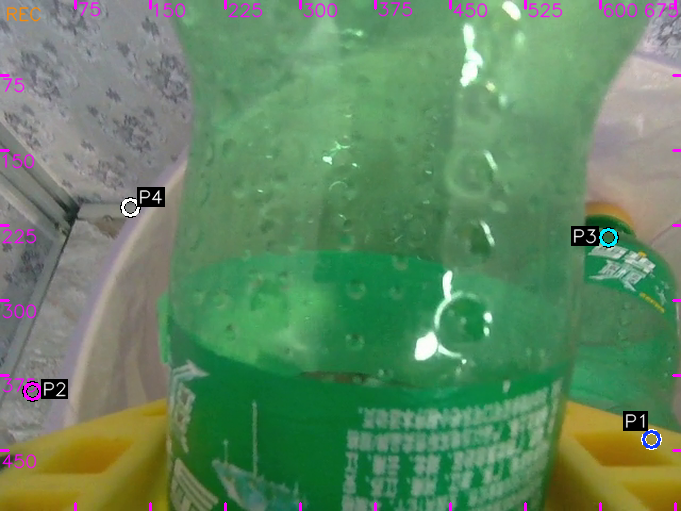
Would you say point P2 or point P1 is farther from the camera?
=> Point P2.
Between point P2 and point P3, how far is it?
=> 18.7 inches.
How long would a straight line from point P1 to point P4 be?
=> 21.2 inches.
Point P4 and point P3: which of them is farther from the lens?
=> Point P4.
